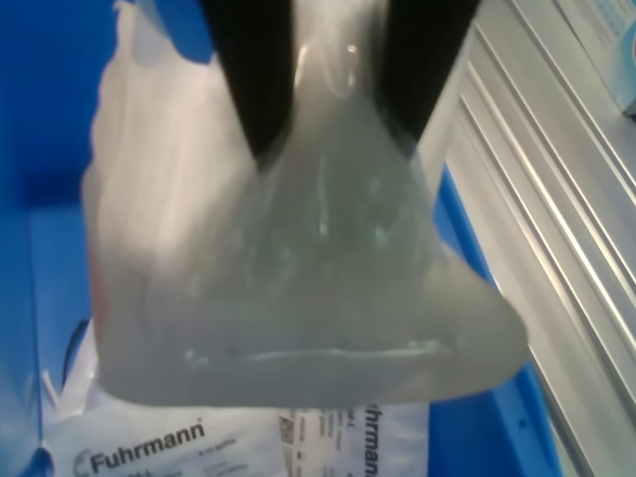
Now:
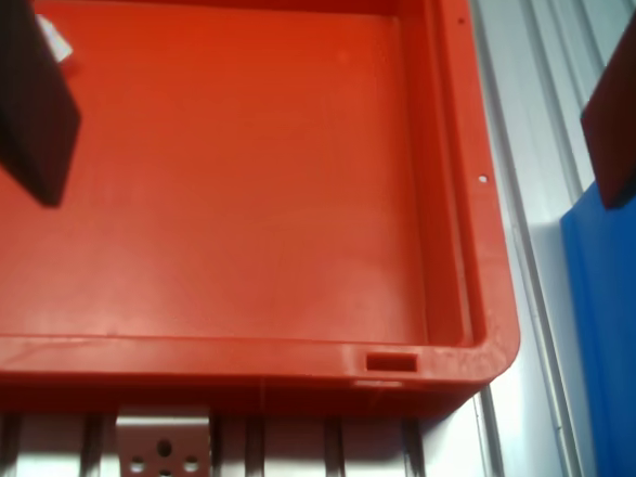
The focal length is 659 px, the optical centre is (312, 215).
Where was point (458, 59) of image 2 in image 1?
out of view
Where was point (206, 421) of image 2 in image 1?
out of view
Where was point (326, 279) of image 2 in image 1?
out of view
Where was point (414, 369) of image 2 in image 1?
out of view
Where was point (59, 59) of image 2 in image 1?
out of view
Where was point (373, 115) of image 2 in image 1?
out of view
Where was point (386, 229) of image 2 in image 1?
out of view
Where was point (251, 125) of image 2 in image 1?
out of view
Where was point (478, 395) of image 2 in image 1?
out of view
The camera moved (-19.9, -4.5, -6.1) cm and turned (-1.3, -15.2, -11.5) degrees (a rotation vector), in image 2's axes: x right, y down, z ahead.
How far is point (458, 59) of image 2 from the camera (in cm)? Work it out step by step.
In image 1: out of view, so can't triangulate
Depth by eye ≈ 35.4 cm
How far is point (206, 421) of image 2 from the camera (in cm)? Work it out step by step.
In image 1: out of view, so can't triangulate
Depth by eye ≈ 29.7 cm
